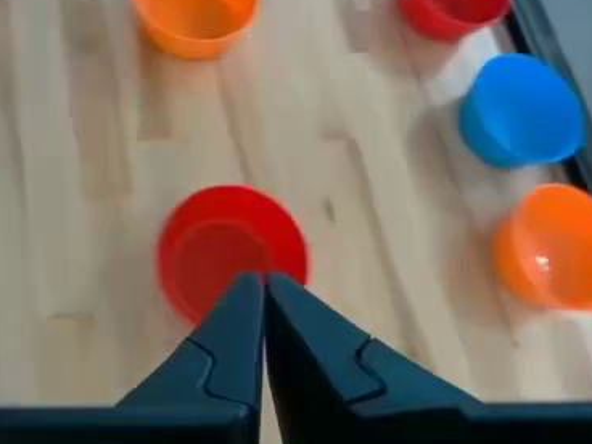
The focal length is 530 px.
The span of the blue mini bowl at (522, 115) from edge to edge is 5 in.
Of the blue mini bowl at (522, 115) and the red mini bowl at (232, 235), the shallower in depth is the red mini bowl.
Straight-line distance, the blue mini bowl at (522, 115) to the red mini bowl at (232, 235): 13 in.
